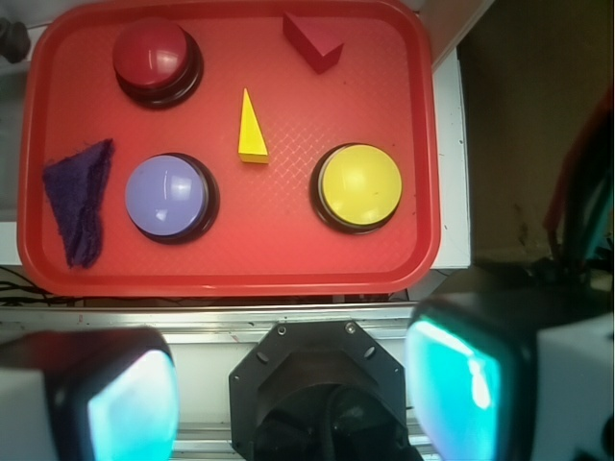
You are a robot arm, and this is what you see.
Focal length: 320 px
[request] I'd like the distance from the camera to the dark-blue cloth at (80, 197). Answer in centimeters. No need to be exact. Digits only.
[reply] 29
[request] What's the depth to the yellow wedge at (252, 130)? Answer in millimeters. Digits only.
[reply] 285
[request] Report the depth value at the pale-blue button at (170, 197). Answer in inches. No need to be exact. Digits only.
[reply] 11
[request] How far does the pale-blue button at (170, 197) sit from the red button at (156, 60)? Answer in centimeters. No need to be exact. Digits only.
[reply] 13
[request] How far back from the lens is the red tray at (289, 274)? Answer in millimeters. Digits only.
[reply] 304
